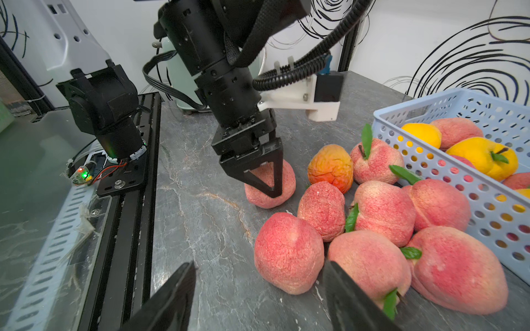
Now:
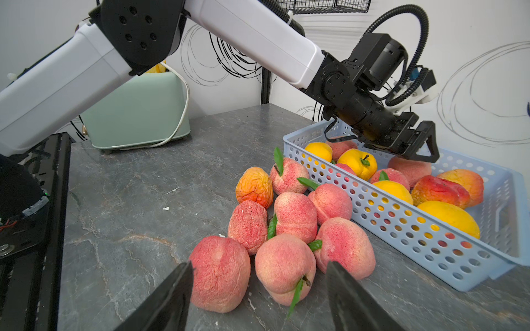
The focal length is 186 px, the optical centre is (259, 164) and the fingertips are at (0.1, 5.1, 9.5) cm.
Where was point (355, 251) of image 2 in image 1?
[481, 281]
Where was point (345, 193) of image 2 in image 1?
[463, 196]
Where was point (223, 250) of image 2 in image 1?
[298, 232]
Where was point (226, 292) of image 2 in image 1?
[298, 277]
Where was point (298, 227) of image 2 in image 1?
[388, 226]
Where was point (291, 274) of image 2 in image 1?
[381, 283]
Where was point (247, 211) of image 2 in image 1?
[323, 194]
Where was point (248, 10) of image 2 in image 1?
out of view
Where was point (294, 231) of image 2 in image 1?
[382, 229]
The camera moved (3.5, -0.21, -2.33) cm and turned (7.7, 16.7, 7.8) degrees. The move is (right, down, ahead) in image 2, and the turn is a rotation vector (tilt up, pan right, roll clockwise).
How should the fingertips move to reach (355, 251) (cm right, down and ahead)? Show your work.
Match in image 1: (481, 281)
Lens distortion: small
Without the rotation = (481, 281) rotated by (-7.7, -16.7, -7.8) degrees = (403, 260)
Shift in x = 403 - 355 = 48 px
Pixels from centre = 403 - 259 = 144 px
Depth = (focal length × move right - pixels from centre × move ahead) / shift = (186 × 3.5 - 144 × (-2.33)) / 48 = (651 - (-335.52)) / 48 = 986.52 / 48 = 20.6 cm
Right of the camera ≈ 10.7 cm
Down from the camera ≈ 9.0 cm
Offset = (right, down, depth) - fingertips = (10.7, 9.0, 20.6) - (0.1, 5.1, 9.5) = (10.6, 3.9, 11.1) cm
Between the fingers? no
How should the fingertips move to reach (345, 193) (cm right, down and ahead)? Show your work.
Match in image 1: (463, 196)
Lens distortion: small
Without the rotation = (463, 196) rotated by (-7.7, -16.7, -7.8) degrees = (376, 193)
Shift in x = 376 - 345 = 31 px
Pixels from centre = 376 - 259 = 117 px
Depth = (focal length × move right - pixels from centre × move ahead) / shift = (186 × 3.5 - 117 × (-2.33)) / 31 = (651 - (-272.61)) / 31 = 923.61 / 31 = 29.8 cm
Right of the camera ≈ 13.8 cm
Down from the camera ≈ 4.3 cm
Offset = (right, down, depth) - fingertips = (13.8, 4.3, 29.8) - (0.1, 5.1, 9.5) = (13.7, -0.8, 20.3) cm
Between the fingers? no
